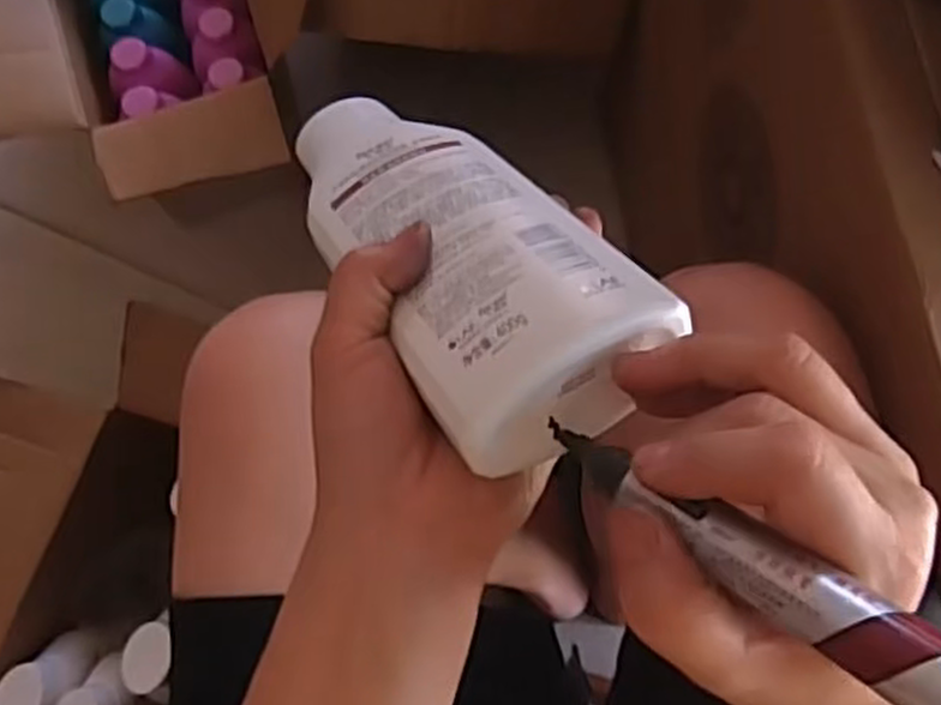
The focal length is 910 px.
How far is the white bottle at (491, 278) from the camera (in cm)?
33.8
